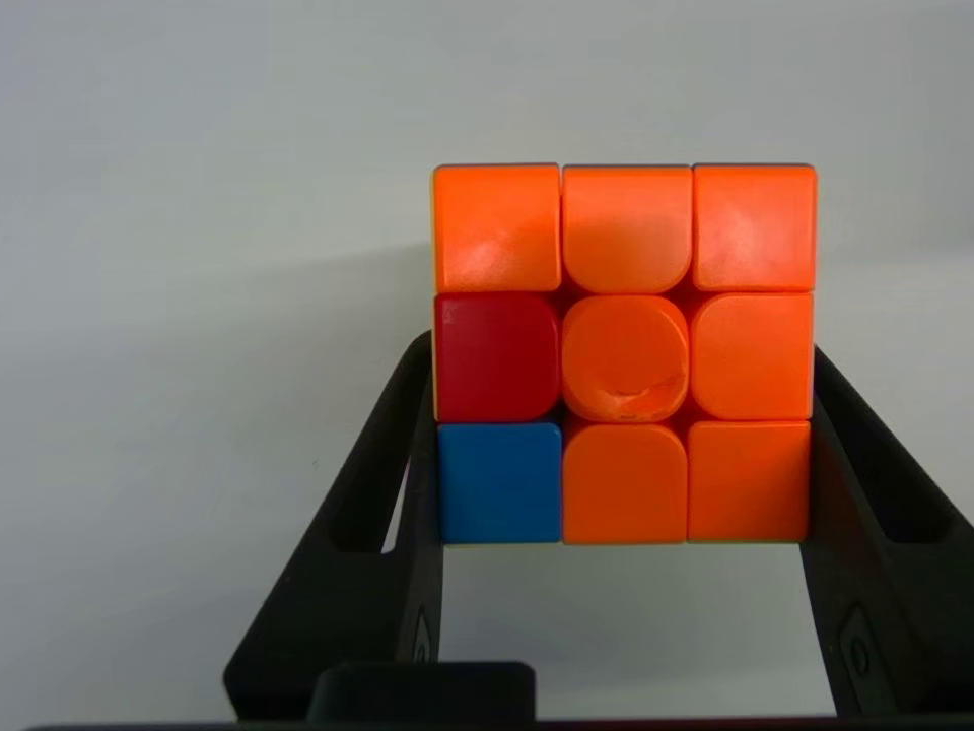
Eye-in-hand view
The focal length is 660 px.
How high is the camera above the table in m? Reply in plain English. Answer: It's 0.171 meters up.
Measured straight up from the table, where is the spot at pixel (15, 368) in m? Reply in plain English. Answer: It's 0.000 meters up.
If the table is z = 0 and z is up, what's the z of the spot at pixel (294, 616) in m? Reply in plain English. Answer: It's 0.097 meters up.
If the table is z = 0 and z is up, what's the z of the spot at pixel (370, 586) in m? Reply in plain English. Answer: It's 0.093 meters up.
